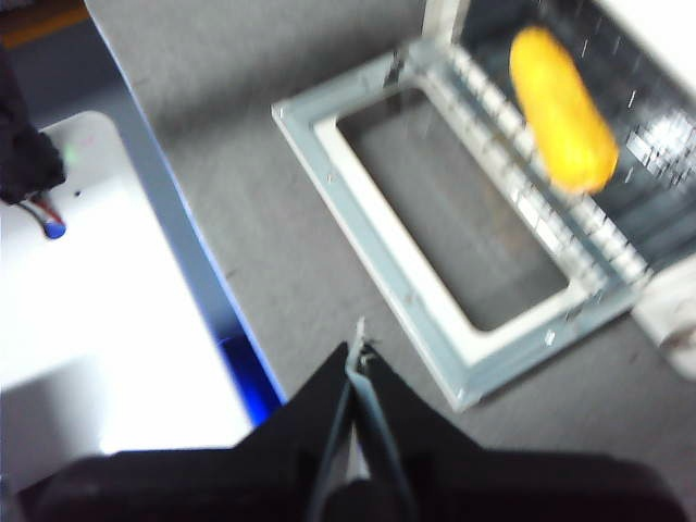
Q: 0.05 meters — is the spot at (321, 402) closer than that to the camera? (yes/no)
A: no
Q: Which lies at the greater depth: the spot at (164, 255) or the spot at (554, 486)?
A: spot at (164, 255)
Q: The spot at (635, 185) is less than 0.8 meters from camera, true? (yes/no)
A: yes
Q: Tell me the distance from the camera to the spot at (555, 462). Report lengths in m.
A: 0.057
